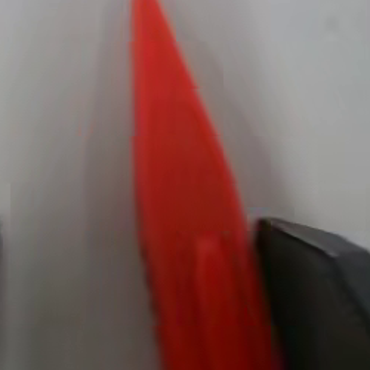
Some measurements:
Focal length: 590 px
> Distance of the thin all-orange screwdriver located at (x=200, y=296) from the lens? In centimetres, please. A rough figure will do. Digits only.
9
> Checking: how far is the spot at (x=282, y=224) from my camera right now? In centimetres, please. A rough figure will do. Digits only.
10
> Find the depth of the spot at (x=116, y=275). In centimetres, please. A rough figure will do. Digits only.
10
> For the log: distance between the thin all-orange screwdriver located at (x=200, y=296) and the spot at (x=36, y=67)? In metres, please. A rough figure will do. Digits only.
0.06
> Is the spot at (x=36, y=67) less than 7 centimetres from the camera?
No.
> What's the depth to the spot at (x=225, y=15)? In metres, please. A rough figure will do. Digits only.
0.13
